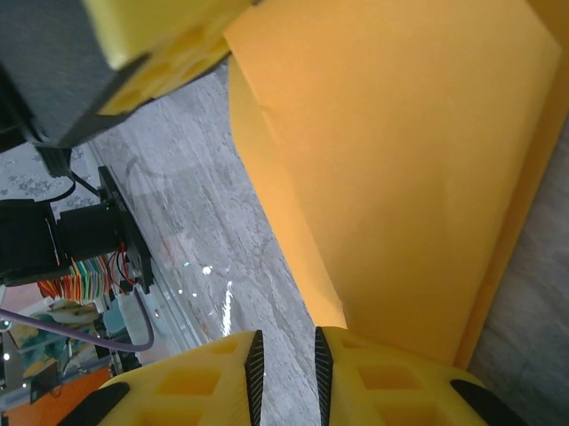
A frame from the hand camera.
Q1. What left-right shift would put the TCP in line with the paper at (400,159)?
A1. Right: 2.0 cm.

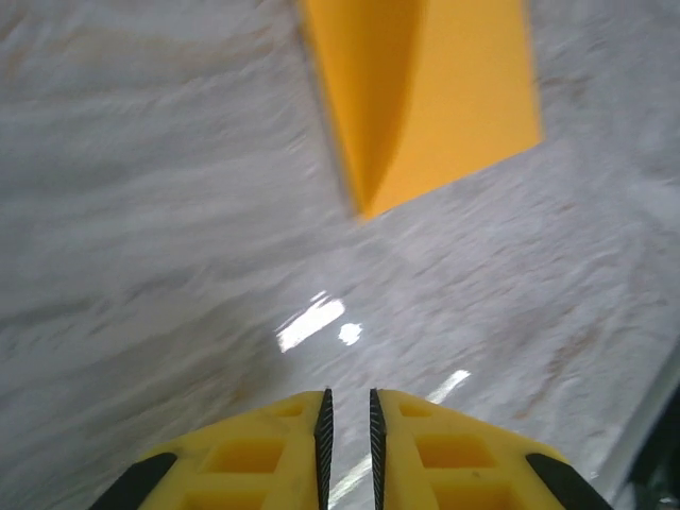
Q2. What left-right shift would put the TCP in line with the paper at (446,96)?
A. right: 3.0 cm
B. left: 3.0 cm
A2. A

